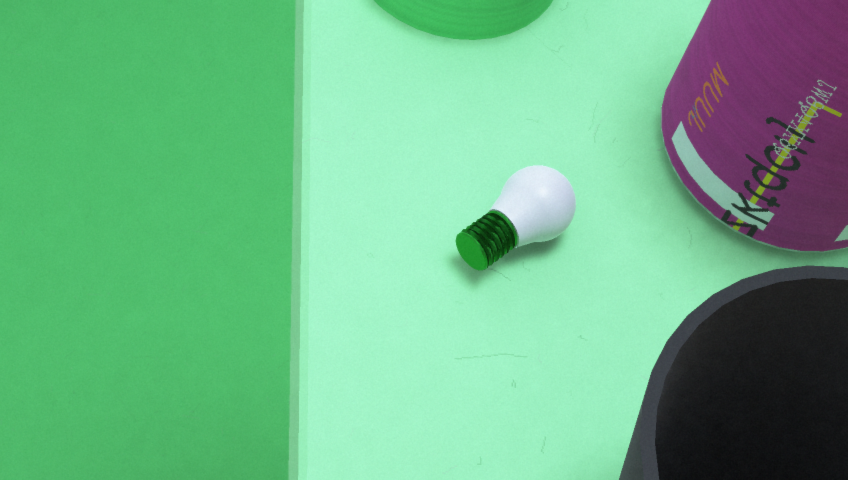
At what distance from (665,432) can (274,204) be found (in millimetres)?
1069

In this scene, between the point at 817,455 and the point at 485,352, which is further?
the point at 485,352

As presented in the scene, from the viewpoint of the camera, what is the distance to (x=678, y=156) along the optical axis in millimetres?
453

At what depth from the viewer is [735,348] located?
13.97 inches

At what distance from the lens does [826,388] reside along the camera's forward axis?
1.214 ft

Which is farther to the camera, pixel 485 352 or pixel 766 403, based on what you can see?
pixel 485 352

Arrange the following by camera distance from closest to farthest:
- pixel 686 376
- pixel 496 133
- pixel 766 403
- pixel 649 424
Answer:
pixel 649 424 < pixel 686 376 < pixel 766 403 < pixel 496 133

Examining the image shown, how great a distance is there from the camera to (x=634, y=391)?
16.72 inches

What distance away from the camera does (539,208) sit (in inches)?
16.79

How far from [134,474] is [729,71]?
937 mm

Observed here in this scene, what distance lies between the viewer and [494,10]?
0.463 meters

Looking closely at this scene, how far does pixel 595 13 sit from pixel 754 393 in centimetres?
15.4

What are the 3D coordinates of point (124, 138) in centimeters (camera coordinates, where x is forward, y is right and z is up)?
(142.6, -26.0, 8.8)

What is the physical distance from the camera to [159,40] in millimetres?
1485

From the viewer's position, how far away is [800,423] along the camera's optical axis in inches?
15.02

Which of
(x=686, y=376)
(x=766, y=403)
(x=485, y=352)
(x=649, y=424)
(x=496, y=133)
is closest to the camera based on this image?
(x=649, y=424)

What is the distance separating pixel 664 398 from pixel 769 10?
0.349ft

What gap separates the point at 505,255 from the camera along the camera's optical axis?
0.439 meters

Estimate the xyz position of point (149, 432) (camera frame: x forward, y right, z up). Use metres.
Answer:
(1.294, -0.216, -0.152)

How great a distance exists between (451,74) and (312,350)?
0.320 ft

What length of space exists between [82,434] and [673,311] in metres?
0.918

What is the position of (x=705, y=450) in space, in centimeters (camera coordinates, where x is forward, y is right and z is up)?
(39.1, 6.7, -5.0)
